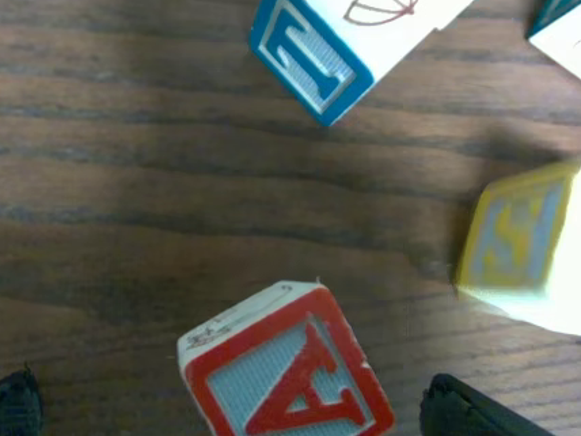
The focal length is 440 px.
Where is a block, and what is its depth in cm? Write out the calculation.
Position in the image: (276, 370)
Edge pixels: (210, 429), (359, 347)
Size in the image = sqrt((359 - 210)**2 + (429 - 347)**2) = 170 px
Physical size ~ 2.9 cm
Distance from the camera = focal length * physical size / size in the image = 440 * 2.9 / 170 = 7.5 cm
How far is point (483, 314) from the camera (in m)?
0.115
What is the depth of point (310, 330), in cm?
7.7
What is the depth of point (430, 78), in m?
0.119
